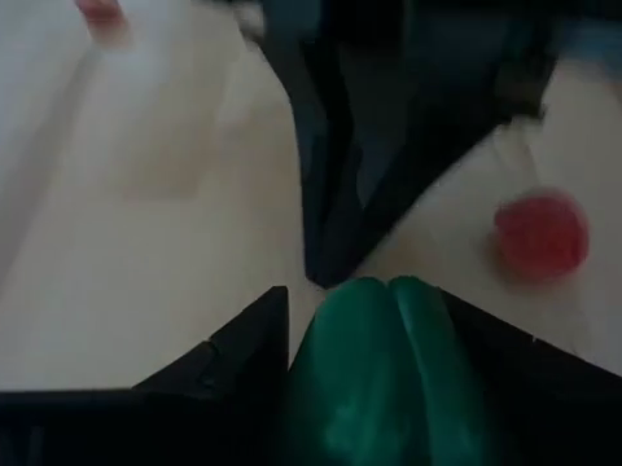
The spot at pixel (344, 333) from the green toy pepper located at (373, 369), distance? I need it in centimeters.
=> The straight-line distance between the spot at pixel (344, 333) and the green toy pepper located at (373, 369) is 1.0cm.
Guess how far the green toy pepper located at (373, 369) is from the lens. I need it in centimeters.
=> Looking through the camera, the green toy pepper located at (373, 369) is about 7.9cm away.
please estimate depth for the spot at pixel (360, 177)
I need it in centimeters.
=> In camera coordinates, the spot at pixel (360, 177) has a depth of 11.3cm.
